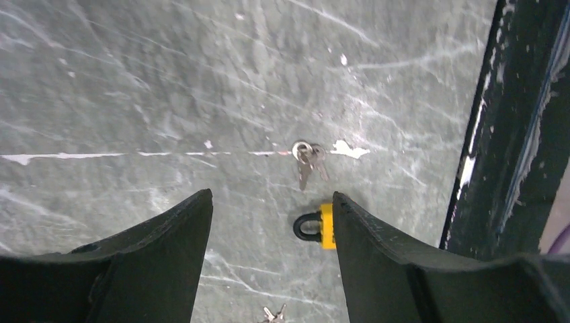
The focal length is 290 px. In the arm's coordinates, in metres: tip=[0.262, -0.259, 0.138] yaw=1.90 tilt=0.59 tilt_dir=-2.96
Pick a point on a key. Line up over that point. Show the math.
Key: pixel (317, 149)
Where the gripper would land: (265, 140)
Gap right in the image ~ 0.050 m
Gap up in the image ~ -0.009 m
Image right, in the arm's axes = (cos(yaw), sin(yaw)) = (cos(1.90), sin(1.90)) = (-0.323, 0.946)
Image up, in the arm's axes = (-sin(yaw), cos(yaw)) = (-0.946, -0.323)
Move = gap right * image right + gap up * image up = 0.050 * (-0.323, 0.946) + (-0.009) * (-0.946, -0.323) = (-0.008, 0.050) m
Goal = tip + move = (0.262, -0.259) + (-0.008, 0.050) = (0.254, -0.209) m
Distance to move = sqrt((-0.008)**2 + 0.050**2) = 0.051 m
Already lined up (within 0.02 m)? 0.051 >= 0.02, so no
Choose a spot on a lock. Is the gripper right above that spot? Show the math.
Lock: pixel (323, 237)
Where the gripper would land: (265, 140)
Gap right in the image ~ 0.057 m
Gap up in the image ~ -0.094 m
Image right, in the arm's axes = (cos(yaw), sin(yaw)) = (cos(1.90), sin(1.90)) = (-0.323, 0.946)
Image up, in the arm's axes = (-sin(yaw), cos(yaw)) = (-0.946, -0.323)
Move = gap right * image right + gap up * image up = 0.057 * (-0.323, 0.946) + (-0.094) * (-0.946, -0.323) = (0.071, 0.084) m
Goal = tip + move = (0.262, -0.259) + (0.071, 0.084) = (0.333, -0.175) m
Distance to move = sqrt(0.071**2 + 0.084**2) = 0.110 m
Lined up (within 0.02 m)? 0.110 >= 0.02, so no
